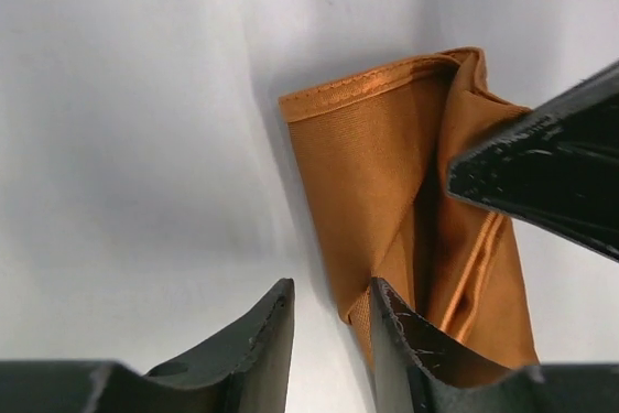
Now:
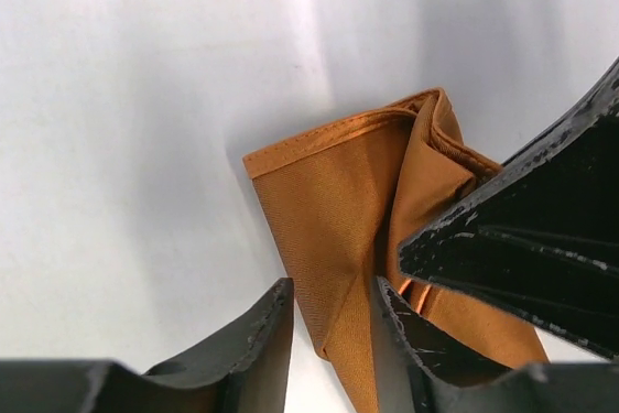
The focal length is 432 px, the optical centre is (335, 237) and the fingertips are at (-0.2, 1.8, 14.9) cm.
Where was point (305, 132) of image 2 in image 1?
[352, 76]
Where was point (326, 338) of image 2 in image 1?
[352, 303]
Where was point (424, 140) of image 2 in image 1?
[468, 90]
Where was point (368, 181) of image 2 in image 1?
[410, 132]
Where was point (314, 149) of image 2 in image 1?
[360, 95]
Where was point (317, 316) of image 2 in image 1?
[344, 280]
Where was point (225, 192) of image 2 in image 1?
[257, 137]
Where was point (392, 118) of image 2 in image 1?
[436, 67]
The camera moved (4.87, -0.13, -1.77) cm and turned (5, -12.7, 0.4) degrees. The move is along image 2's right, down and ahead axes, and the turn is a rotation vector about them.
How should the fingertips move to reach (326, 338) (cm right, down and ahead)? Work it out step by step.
In image 1: (352, 303)
Lens distortion: small
Without the rotation = (352, 303) rotated by (-5, 12.7, -0.4) degrees = (452, 345)
Parallax in x = 452 - 326 = 126 px
Pixels from centre = 452 - 335 = 117 px
Depth = (focal length * move right - pixels from centre * move ahead) / parallax = (432 * 4.87 - 117 * (-1.77)) / 126 = (2103.84 - (-207.09)) / 126 = 2310.93 / 126 = 18.3 cm
Right of the camera = (x - centre x) * depth / focal length = (326 - 335) * 18.3 / 432 = -0.4 cm
Down from the camera = (y - centre y) * depth / focal length = (338 - 237) * 18.3 / 432 = 4.3 cm
From the fingertips = (right, down, depth) - fingertips = (-0.4, 4.3, 18.3) - (-0.2, 1.8, 14.9) = (-0.2, 2.5, 3.4) cm
Would the fingertips close on that exact spot? no
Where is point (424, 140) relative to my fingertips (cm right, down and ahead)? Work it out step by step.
In image 1: (468, 90)
Lens distortion: small
Without the rotation = (468, 90) rotated by (-5, 12.7, -0.4) degrees = (576, 117)
Parallax in x = 576 - 424 = 152 px
Pixels from centre = 576 - 335 = 241 px
Depth = (focal length * move right - pixels from centre * move ahead) / parallax = (432 * 4.87 - 241 * (-1.77)) / 152 = (2103.84 - (-426.57)) / 152 = 2530.41 / 152 = 16.6 cm
Right of the camera = (x - centre x) * depth / focal length = (424 - 335) * 16.6 / 432 = 3.4 cm
Down from the camera = (y - centre y) * depth / focal length = (140 - 237) * 16.6 / 432 = -3.7 cm
From the fingertips = (right, down, depth) - fingertips = (3.4, -3.7, 16.6) - (-0.2, 1.8, 14.9) = (3.6, -5.5, 1.7) cm
Would the fingertips close on that exact spot? no
